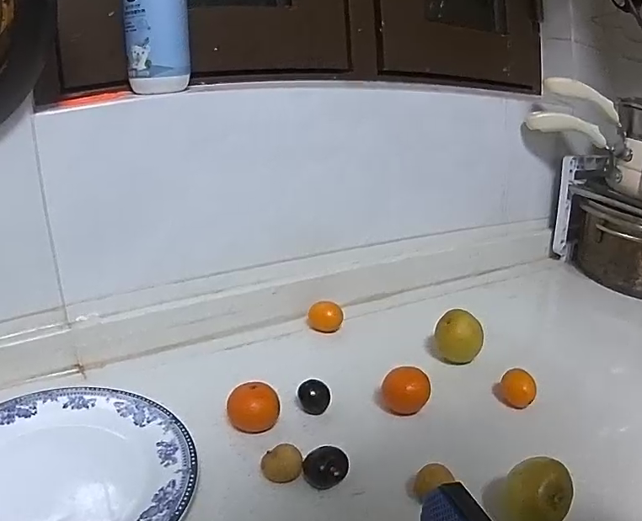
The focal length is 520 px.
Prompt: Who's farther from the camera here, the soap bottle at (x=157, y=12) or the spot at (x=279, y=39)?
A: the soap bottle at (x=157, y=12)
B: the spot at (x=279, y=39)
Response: B: the spot at (x=279, y=39)

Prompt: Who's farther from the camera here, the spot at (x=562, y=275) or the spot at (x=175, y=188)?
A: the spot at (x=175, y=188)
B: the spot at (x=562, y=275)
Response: B: the spot at (x=562, y=275)

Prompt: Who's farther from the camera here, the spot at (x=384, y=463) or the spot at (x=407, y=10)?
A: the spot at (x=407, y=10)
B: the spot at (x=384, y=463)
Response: A: the spot at (x=407, y=10)

